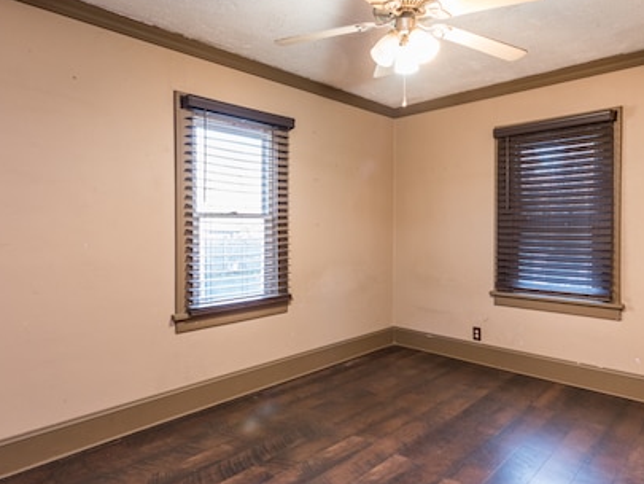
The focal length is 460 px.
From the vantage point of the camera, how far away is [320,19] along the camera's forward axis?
2667 millimetres

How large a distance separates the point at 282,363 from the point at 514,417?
1706mm

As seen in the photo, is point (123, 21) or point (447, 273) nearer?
point (123, 21)

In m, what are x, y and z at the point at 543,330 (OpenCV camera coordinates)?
(1.78, 0.71, 3.64)

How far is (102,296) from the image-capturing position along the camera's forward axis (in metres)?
2.65

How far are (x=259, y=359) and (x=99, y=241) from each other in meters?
1.45

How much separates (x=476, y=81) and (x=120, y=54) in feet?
8.86

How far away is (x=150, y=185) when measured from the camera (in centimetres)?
284

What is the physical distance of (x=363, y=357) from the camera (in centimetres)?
427

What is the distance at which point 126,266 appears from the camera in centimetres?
275

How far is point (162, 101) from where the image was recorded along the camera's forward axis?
289cm

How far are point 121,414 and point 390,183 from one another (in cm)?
310

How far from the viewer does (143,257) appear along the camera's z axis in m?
2.82

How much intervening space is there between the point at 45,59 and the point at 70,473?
83.2 inches

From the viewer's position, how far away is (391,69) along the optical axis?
2.53m

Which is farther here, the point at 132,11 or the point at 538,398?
the point at 538,398

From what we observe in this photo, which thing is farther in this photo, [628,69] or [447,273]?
[447,273]

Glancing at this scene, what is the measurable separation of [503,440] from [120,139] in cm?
283

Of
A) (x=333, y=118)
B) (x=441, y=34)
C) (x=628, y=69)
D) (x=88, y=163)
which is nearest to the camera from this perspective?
(x=441, y=34)

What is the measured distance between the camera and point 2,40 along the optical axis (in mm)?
2292

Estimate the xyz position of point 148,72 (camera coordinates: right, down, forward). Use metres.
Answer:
(-1.05, -1.03, 2.83)

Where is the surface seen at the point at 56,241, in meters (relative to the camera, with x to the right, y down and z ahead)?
(-1.40, 0.00, 2.48)

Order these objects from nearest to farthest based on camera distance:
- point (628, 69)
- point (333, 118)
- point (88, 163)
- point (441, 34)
point (441, 34), point (88, 163), point (628, 69), point (333, 118)
